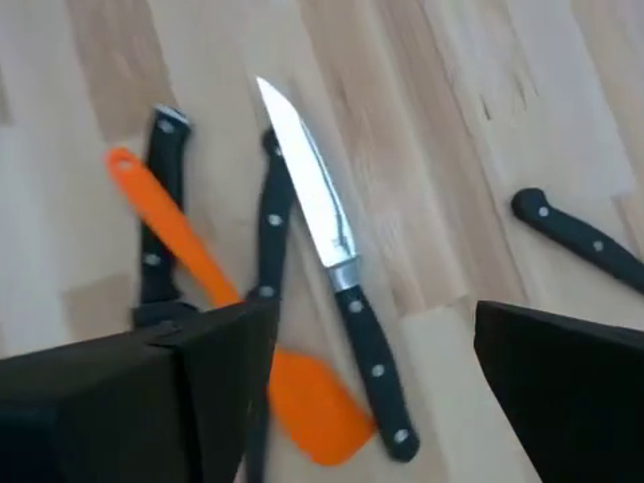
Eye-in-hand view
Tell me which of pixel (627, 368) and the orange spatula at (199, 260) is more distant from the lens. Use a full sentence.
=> Depth comparison of pixel (627, 368) and the orange spatula at (199, 260): the farther is the orange spatula at (199, 260).
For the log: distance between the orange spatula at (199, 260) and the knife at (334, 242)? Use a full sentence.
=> The vector from the orange spatula at (199, 260) to the knife at (334, 242) has a length of 2.9 inches.
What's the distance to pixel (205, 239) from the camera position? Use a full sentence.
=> Judging by eye, pixel (205, 239) is 9.8 inches from the camera.
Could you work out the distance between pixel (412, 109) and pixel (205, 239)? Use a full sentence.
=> Taking depth into account, pixel (412, 109) and pixel (205, 239) are 5.8 inches apart.
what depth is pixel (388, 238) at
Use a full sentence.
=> Pixel (388, 238) is at a depth of 10.1 inches.
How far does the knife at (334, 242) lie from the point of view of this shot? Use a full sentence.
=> The distance from the camera to the knife at (334, 242) comes out to 9.7 inches.
